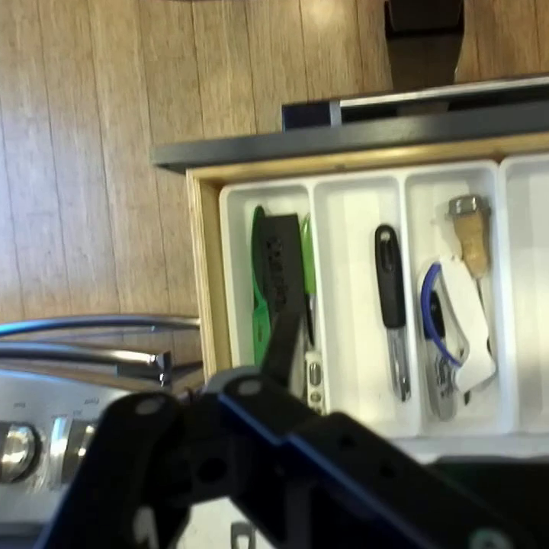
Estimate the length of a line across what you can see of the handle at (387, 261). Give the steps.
True size ≈ 10.9 cm
Opposite edges: (385, 224), (393, 329)
Apparent size = √((393 - 385)² + (329 - 224)²) = 105 px
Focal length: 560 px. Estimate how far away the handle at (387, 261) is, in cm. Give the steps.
Distance from the camera = focal length × true size / apparent size = 560 × 10.9 / 105 = 58.1 cm
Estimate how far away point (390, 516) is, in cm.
7.7
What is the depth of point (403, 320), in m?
0.581
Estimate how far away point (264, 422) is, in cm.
10.7
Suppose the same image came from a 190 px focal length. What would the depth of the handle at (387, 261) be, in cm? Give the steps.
Distance from the camera = focal length × true size / apparent size = 190 × 10.9 / 105 = 19.7 cm
